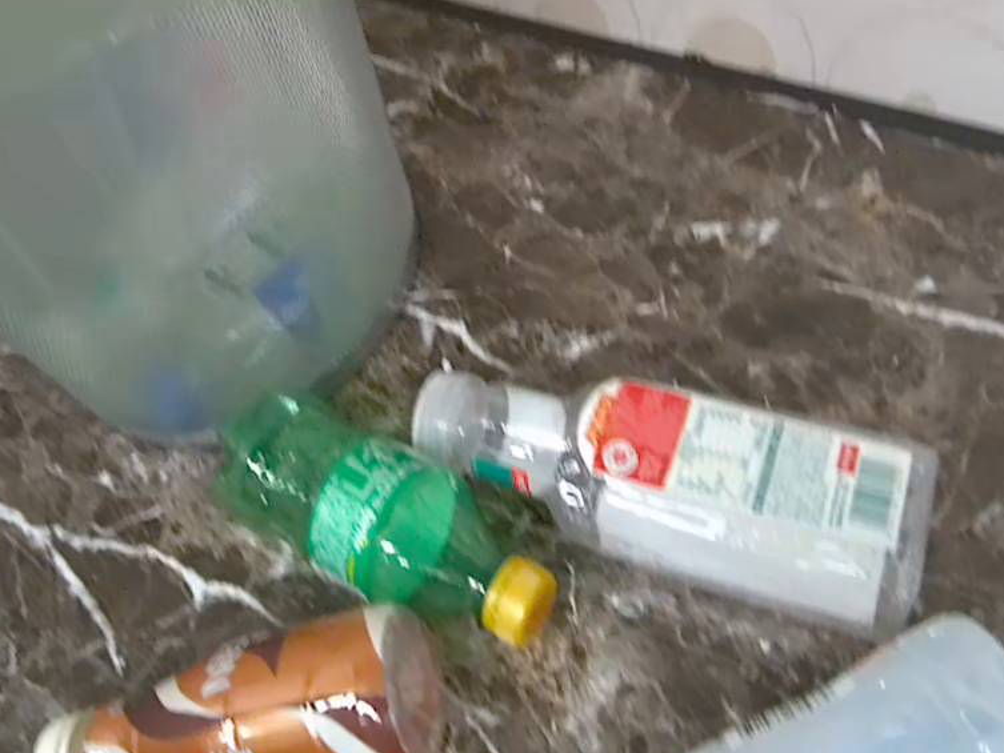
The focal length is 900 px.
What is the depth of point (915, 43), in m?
0.481
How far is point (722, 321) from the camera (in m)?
0.433
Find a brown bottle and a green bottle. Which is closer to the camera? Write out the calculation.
Brown bottle: at (307, 712), depth ≈ 31.4 cm
Green bottle: at (334, 489), depth ≈ 36.1 cm
Depths: 31.4 < 36.1
Closer: brown bottle
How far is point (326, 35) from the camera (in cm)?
36.6
